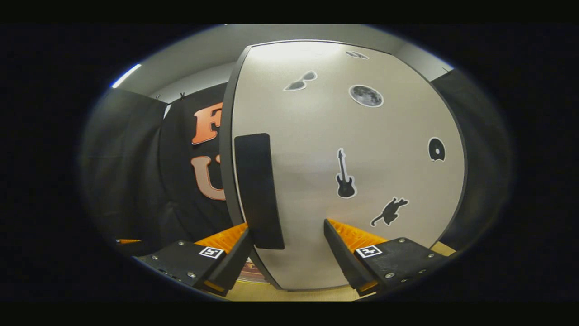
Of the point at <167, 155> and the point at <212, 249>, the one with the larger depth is the point at <167, 155>.
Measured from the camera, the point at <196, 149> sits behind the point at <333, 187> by 69cm.
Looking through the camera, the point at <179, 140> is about 84cm away.
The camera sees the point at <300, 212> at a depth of 16cm.
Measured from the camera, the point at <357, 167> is 15cm away.
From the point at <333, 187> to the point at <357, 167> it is 4cm.
